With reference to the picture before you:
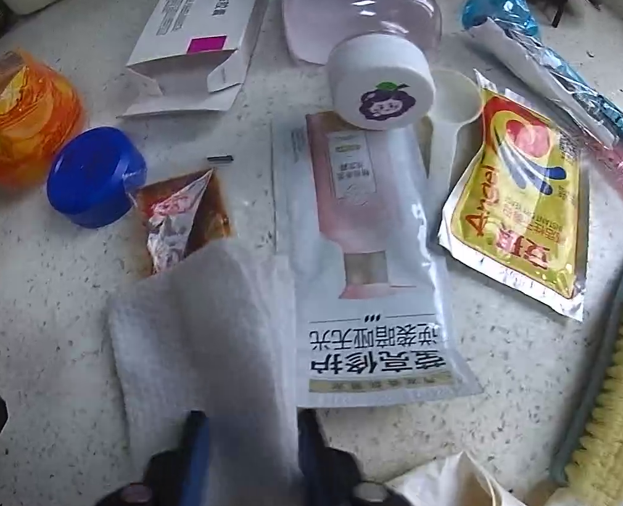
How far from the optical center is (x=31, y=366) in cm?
11.4

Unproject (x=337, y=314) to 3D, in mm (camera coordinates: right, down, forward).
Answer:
(8, 19, 117)

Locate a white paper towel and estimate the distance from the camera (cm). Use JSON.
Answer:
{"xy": [205, 336], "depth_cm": 10.4}

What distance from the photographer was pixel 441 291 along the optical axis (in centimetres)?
11.7

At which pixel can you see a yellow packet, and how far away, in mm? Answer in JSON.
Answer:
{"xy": [520, 200], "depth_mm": 125}

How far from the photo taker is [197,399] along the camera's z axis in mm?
104

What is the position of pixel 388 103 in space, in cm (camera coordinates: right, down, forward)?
(2.7, -5.2, 12.2)

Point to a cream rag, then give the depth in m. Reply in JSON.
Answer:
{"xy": [495, 496], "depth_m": 0.083}

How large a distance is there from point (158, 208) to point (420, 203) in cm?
9.1

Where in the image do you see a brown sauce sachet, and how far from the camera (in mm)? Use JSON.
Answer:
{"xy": [181, 219], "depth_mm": 125}

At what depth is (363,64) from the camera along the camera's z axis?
107mm

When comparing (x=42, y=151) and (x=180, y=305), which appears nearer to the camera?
(x=180, y=305)

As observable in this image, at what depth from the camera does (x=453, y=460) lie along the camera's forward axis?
0.095 meters

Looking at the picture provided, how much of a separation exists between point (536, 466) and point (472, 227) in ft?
0.286

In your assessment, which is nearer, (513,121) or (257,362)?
(257,362)

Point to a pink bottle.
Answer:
(360,21)

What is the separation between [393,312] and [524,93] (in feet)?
0.427

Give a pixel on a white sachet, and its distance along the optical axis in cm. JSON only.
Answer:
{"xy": [365, 269], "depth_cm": 12.2}

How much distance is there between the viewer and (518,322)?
117 mm

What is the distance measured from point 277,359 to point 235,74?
0.118m

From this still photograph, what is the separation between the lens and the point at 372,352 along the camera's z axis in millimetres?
109

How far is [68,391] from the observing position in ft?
0.363
